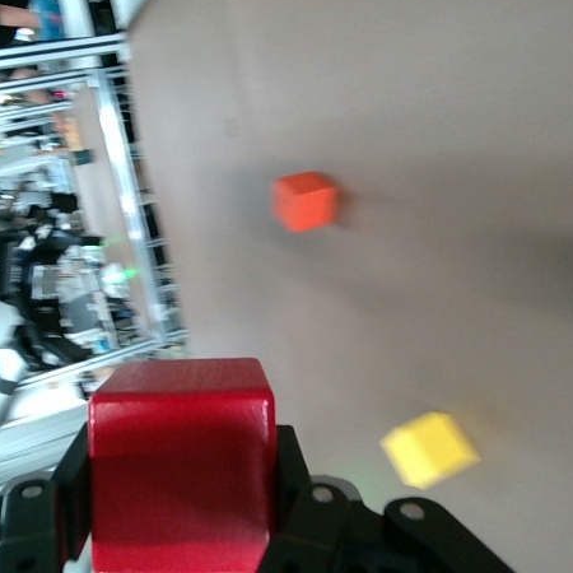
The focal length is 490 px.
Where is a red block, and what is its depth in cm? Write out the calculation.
Location: (180, 429)
Opposite edges: (92, 466), (274, 466)
Apparent span = 274 - 92 = 182 px
True span ≈ 5.0 cm
Distance from the camera = focal length * true span / apparent span = 490 * 5.0 / 182 = 13.5 cm
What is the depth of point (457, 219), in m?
0.403
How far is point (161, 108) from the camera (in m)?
1.128
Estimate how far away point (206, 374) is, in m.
0.151
